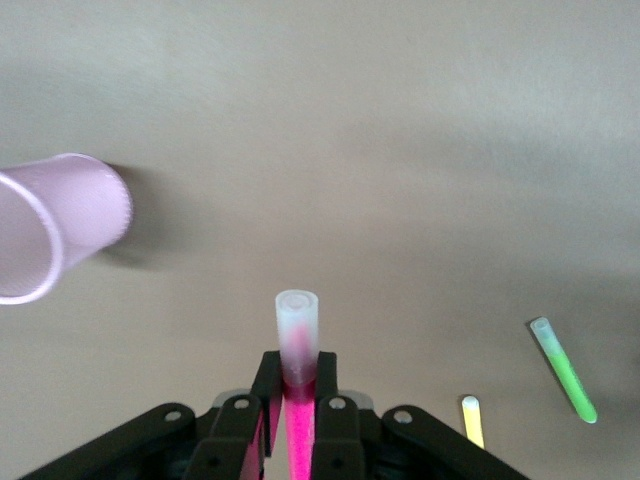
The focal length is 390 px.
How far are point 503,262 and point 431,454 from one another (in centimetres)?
27.4

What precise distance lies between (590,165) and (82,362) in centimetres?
48.9

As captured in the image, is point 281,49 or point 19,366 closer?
point 281,49

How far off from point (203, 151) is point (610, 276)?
1.186 ft

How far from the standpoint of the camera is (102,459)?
9.2cm

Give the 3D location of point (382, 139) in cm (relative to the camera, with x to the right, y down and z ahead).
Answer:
(4.6, -8.1, 30.0)

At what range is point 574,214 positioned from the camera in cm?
31.7

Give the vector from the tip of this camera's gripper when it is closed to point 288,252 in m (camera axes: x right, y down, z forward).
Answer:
(-0.019, -0.055, 0.171)

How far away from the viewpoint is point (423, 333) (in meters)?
0.359

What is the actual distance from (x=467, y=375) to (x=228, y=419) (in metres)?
0.323

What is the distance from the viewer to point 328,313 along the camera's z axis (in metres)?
0.355

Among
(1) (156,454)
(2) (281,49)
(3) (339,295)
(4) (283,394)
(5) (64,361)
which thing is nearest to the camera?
(1) (156,454)

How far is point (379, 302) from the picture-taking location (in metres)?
0.350

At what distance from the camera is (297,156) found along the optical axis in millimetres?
306

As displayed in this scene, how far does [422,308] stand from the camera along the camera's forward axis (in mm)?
351

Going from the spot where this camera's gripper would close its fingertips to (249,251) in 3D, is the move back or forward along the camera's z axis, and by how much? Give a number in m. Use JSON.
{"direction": "forward", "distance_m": 0.171}

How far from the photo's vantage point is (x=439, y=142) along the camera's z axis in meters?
0.300

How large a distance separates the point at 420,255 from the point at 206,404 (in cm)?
26.2

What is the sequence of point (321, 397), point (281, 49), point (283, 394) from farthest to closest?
point (281, 49)
point (283, 394)
point (321, 397)

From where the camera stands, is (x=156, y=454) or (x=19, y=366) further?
(x=19, y=366)

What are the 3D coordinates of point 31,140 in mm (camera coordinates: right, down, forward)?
(-231, -82, 305)

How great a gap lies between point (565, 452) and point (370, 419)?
16.14 inches

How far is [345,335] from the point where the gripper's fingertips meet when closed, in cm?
20.2

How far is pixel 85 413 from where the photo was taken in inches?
15.81

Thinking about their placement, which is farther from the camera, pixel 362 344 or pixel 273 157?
pixel 362 344

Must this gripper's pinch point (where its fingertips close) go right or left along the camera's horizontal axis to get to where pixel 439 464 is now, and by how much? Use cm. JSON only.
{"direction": "right", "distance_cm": 3.8}

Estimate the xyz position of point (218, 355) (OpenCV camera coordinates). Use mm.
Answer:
(-100, 107, 373)
